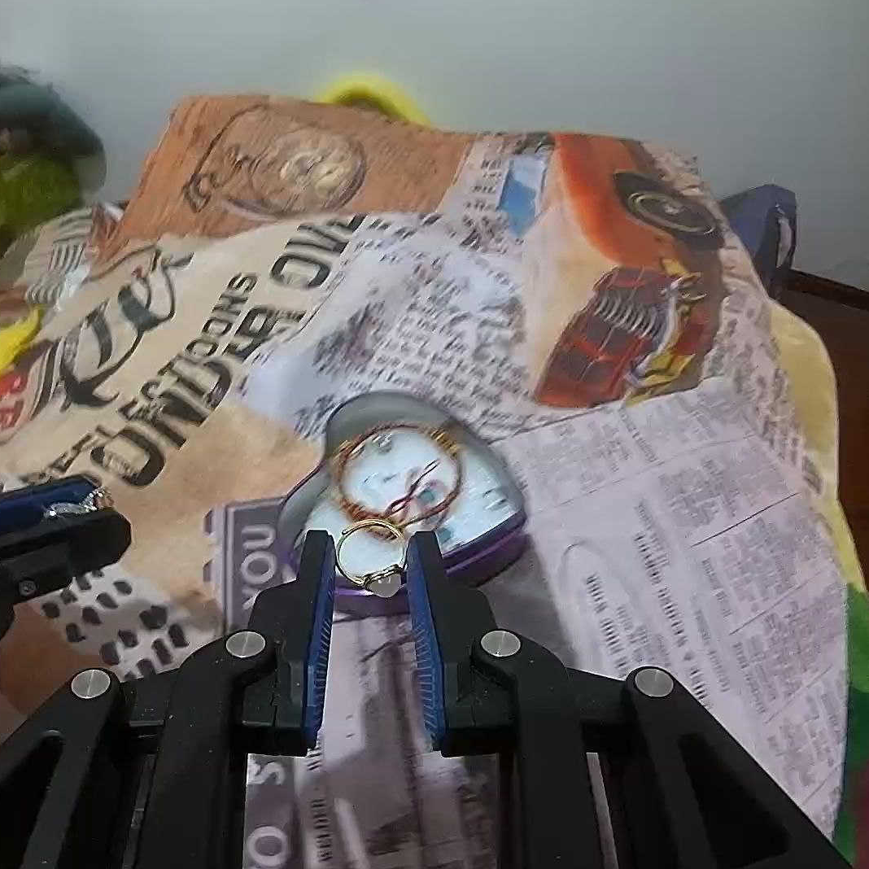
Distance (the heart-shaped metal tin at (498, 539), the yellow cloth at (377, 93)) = 1.294 meters.
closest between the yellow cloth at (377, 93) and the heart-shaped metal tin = The heart-shaped metal tin.
